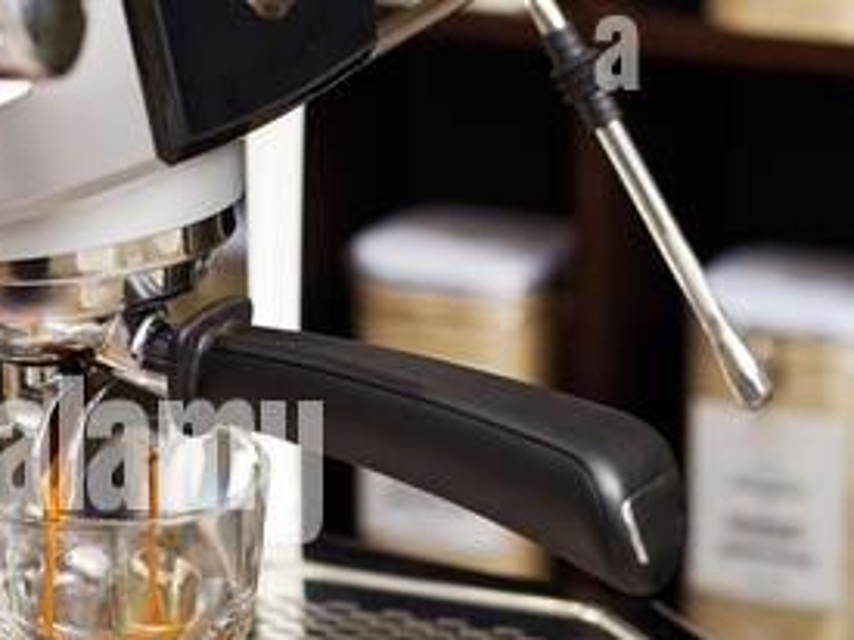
To fit around the black portafilter handle, the fingers should spread 3 cm.
The estimated depth of the black portafilter handle from the camera is 95 cm.
The second glass cup at [113, 613] sits 103 cm from the camera.
